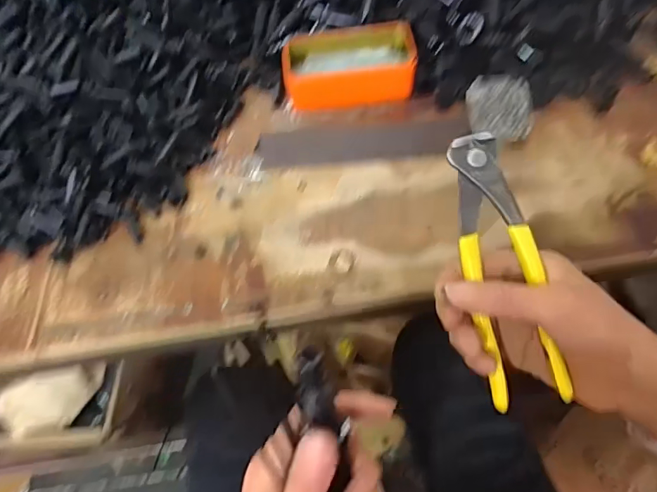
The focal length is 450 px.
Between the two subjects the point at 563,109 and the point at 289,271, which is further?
the point at 563,109

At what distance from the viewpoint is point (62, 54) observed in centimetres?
48.4

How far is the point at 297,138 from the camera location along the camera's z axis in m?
0.509

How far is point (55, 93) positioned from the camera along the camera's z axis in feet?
1.544

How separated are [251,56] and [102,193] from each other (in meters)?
0.253

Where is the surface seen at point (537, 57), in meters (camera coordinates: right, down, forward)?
(0.235, -0.212, 0.509)

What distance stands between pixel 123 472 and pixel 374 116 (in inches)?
38.38

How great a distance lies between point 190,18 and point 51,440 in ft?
2.631

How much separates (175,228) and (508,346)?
0.328 m

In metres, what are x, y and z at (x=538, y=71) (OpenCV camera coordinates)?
(0.236, -0.196, 0.510)

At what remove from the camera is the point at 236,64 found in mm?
553

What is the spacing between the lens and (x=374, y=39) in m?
0.534

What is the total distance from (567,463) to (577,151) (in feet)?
1.653

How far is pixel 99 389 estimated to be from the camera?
0.909 meters

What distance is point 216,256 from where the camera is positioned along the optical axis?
44.0cm

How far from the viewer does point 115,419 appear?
88.9cm

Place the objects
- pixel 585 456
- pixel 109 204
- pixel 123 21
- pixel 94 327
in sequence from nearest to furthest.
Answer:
pixel 94 327, pixel 109 204, pixel 123 21, pixel 585 456

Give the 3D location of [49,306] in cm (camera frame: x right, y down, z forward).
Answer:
(-25.9, 5.7, 42.3)

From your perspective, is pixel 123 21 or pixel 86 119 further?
pixel 123 21

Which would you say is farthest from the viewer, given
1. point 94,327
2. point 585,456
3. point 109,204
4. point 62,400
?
point 62,400

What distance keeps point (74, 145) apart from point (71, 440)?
0.676 metres

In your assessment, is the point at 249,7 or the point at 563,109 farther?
the point at 249,7

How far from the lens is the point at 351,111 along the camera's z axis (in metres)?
0.533
